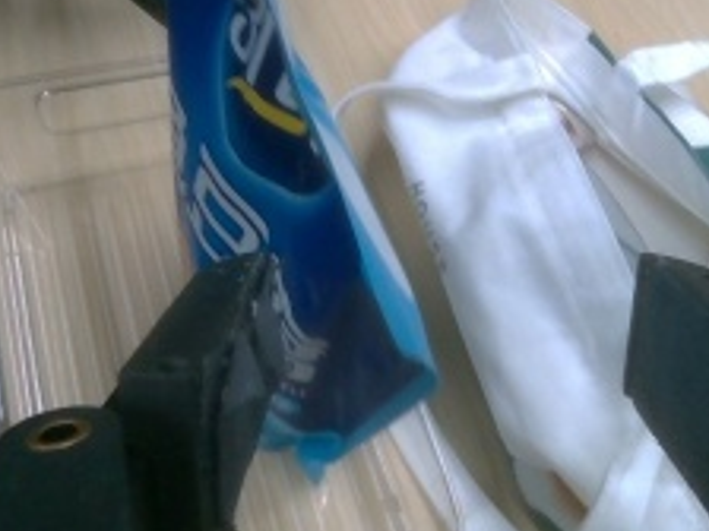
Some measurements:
### Of the two, pixel column 102, row 336 and pixel column 406, row 355, which is closest to the camera?
A) pixel column 102, row 336
B) pixel column 406, row 355
B

### How much distance separates the camera from pixel column 514, row 143?
A) 34.7 cm
B) 53.3 cm
C) 125.5 cm
D) 81.8 cm
A

### depth of pixel column 669, row 222
A) 150.4 cm
B) 73.1 cm
C) 35.5 cm
C

### Compute the depth of pixel column 466, row 169 in camera coordinates.
A) 53.7 cm
B) 126.0 cm
C) 35.1 cm
D) 82.3 cm
C

### Checking: how far is pixel column 457, row 146 from my camera right now?
A) 73.6 cm
B) 36.5 cm
B

